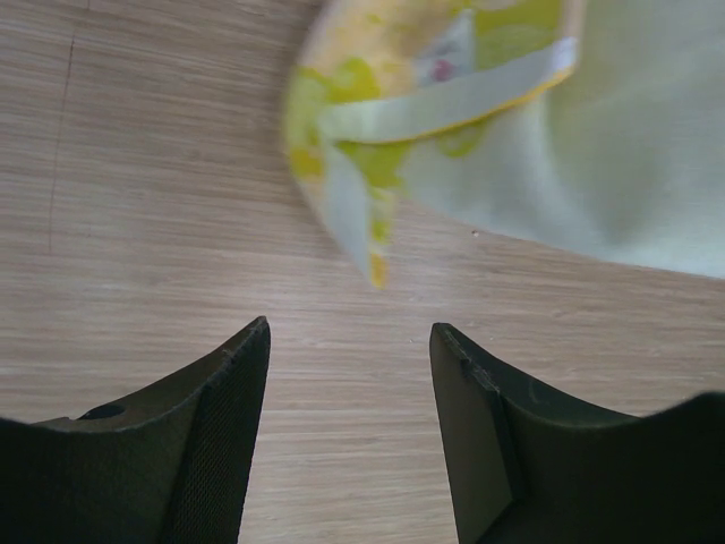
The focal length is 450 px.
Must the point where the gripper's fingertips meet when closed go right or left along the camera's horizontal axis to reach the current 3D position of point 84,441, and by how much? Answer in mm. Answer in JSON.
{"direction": "left", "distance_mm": 26}

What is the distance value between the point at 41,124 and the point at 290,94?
116 mm

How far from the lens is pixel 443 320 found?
11.47 inches

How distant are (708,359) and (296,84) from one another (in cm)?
39.3

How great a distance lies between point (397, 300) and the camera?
0.915ft

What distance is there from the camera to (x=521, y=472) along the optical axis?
70 mm

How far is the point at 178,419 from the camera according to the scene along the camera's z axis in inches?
2.80

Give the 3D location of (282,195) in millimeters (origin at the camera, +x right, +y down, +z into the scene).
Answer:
(-44, -43, 241)

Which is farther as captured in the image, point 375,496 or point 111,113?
point 375,496

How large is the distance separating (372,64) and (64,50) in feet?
0.46

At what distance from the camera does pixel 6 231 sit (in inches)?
8.41

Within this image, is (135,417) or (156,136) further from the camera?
(156,136)

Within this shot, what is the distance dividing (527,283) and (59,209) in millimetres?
275

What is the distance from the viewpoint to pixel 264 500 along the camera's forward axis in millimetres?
302

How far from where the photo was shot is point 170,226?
0.23 m

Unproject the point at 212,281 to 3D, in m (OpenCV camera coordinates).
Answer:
(-0.084, 0.004, 0.246)

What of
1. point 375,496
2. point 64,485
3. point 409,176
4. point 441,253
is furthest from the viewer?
point 375,496

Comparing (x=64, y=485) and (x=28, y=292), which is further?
(x=28, y=292)

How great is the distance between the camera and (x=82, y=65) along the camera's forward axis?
0.658 ft

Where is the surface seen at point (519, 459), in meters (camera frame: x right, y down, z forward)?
(0.025, 0.030, 0.071)

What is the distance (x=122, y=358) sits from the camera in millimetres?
247

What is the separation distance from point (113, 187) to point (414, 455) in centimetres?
25.8

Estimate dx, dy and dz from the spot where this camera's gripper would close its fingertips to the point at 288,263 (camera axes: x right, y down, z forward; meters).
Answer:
(-0.040, -0.024, 0.104)

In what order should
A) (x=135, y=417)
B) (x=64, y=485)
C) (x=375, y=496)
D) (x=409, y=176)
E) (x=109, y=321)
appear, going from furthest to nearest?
1. (x=375, y=496)
2. (x=109, y=321)
3. (x=409, y=176)
4. (x=135, y=417)
5. (x=64, y=485)

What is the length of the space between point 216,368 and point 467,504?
0.214ft

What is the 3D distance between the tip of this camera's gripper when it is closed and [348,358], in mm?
139

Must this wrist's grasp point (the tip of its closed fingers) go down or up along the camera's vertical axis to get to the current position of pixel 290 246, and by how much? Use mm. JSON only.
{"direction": "up", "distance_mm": 34}
